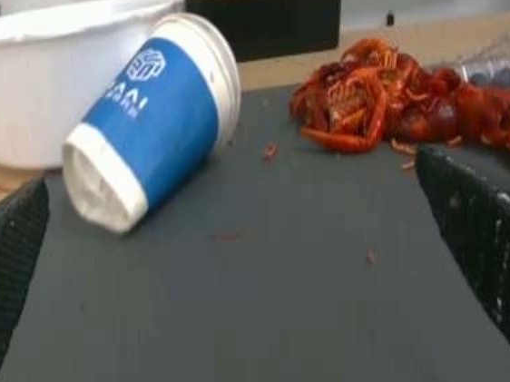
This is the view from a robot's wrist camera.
Between the blue-and-white paper cup and the white bowl, the lens is nearest to the blue-and-white paper cup.
The 3D distance between the white bowl and the blue-and-white paper cup comes to 10.3 cm.
Measured across, the blue-and-white paper cup comes to 8.1 cm.
